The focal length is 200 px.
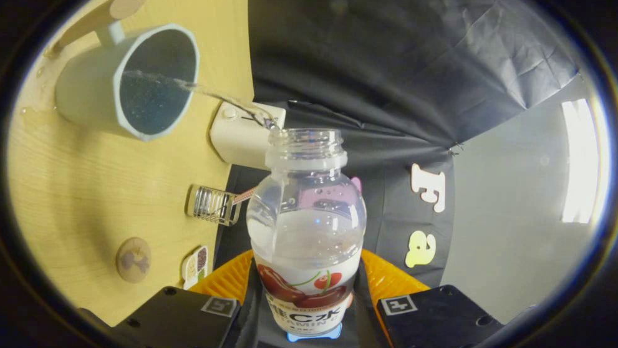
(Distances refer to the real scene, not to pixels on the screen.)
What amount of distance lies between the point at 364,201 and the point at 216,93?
0.85m

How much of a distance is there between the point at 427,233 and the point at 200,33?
1396mm

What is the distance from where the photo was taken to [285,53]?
72.3cm

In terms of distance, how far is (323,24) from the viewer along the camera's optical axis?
1.790 feet

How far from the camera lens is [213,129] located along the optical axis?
17.67 inches

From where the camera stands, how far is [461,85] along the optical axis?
2.181 feet

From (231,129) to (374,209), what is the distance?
822mm

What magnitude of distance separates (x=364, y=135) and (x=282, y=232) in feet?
3.81

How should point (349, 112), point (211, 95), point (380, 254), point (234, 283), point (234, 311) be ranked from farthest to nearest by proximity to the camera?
1. point (349, 112)
2. point (380, 254)
3. point (211, 95)
4. point (234, 283)
5. point (234, 311)

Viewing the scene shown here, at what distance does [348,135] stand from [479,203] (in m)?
1.32

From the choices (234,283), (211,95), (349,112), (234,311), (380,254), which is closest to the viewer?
(234,311)

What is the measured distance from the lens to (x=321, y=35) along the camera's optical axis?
60.6cm

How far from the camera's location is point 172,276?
1.043 feet

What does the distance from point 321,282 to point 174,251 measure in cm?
41.9

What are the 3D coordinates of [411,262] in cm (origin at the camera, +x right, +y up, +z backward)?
(56.9, -56.8, -93.6)

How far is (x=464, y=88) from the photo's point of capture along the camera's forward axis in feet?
2.22

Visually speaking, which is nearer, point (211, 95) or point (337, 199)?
point (337, 199)

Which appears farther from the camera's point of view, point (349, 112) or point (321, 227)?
point (349, 112)

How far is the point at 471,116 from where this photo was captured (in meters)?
0.87

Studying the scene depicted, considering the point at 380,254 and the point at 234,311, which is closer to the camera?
the point at 234,311

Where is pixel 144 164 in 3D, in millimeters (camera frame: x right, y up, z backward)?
(-253, 14, -240)

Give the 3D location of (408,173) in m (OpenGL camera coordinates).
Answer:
(0.609, 0.004, -1.147)

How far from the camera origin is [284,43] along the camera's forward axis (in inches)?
26.11
